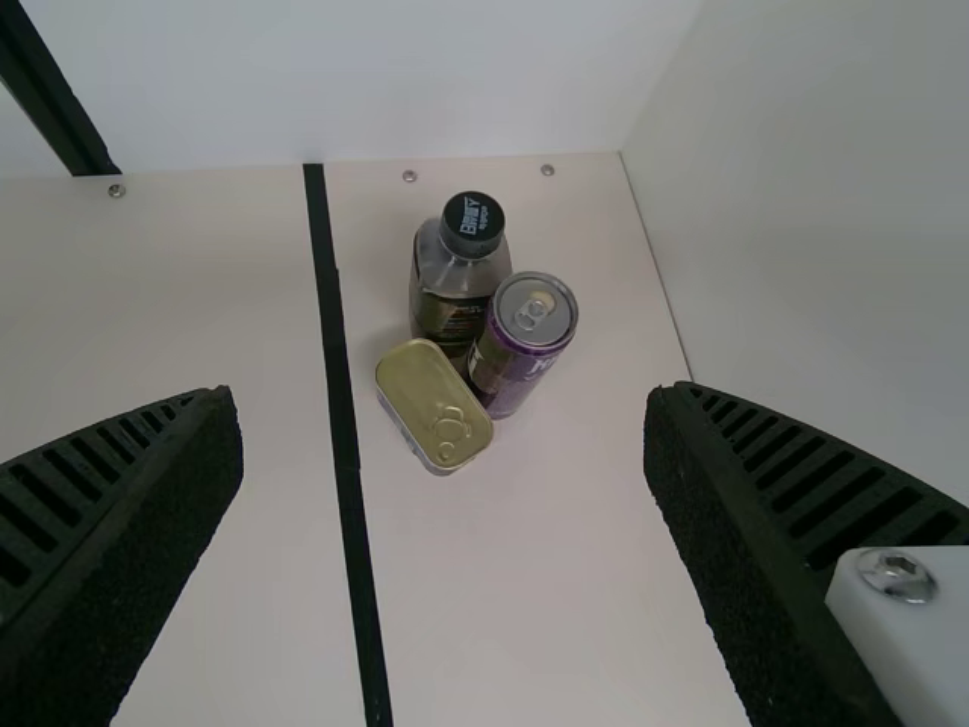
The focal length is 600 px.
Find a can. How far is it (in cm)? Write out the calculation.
Position in the image: (533, 311)
Opposite edges: (486, 319), (550, 367)
Span in the image = √((550 - 486)² + (367 - 319)²) = 80 px
True span ≈ 5.2 cm
Depth = focal length · true span / span in the image = 600 · 5.2 / 80 = 39.0 cm
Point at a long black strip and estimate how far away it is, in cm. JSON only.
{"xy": [321, 235], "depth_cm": 53.2}
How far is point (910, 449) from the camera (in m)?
0.34
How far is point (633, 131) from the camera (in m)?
0.60
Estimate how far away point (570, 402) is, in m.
0.51
